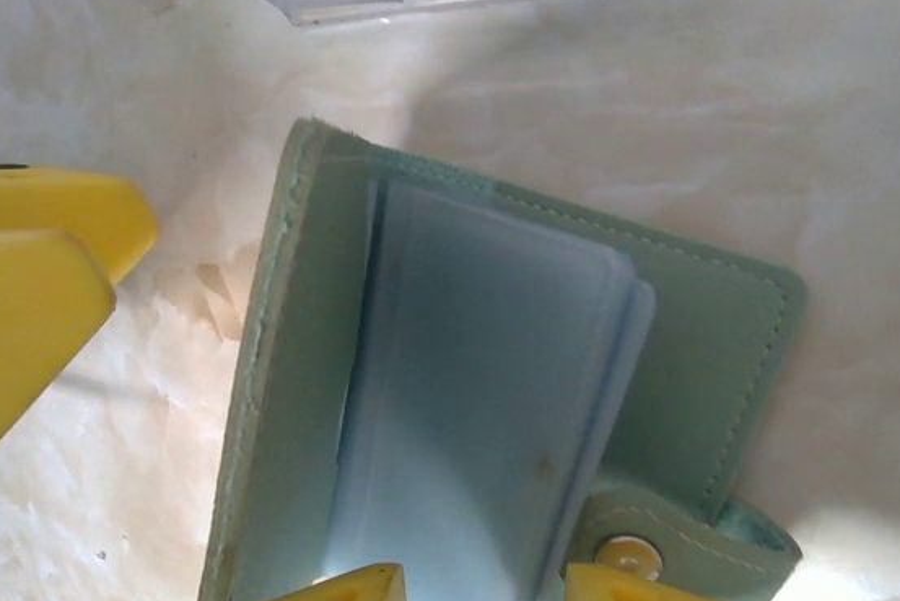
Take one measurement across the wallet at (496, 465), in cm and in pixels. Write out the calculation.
Actual span: about 9.4 cm
Endpoints: (234, 382), (796, 560)
Span in the image = sqrt((796 - 234)^2 + (560 - 382)^2) = 590 px
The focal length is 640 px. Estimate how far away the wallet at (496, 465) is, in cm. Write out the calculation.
Distance = focal length * actual span / span in the image = 640 * 9.4 / 590 = 10.2 cm
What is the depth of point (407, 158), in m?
0.120
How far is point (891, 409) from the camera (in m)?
0.100
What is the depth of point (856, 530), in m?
0.106
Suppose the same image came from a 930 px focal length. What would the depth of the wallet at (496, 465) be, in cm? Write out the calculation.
Distance = focal length * actual span / span in the image = 930 * 9.4 / 590 = 14.8 cm
